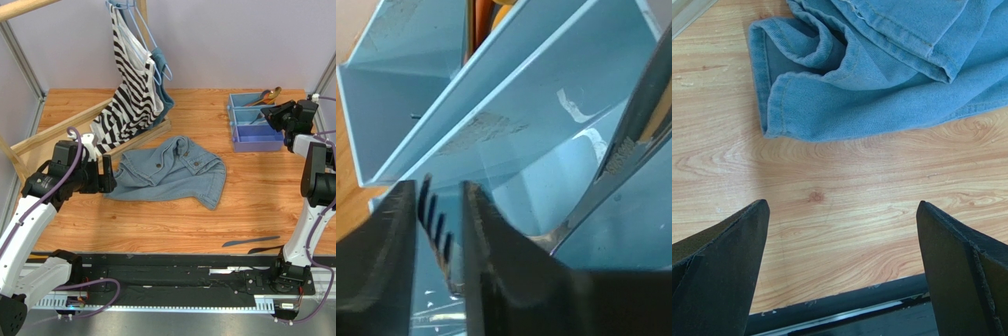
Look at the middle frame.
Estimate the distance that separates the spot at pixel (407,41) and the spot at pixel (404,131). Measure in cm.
4.9 cm.

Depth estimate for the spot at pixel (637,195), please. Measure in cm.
21.6 cm.

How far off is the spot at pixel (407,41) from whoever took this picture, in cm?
26.6 cm.

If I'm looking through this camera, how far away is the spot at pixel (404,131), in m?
0.271 m.

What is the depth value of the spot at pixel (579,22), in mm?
150 mm.

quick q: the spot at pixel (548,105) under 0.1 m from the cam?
No.

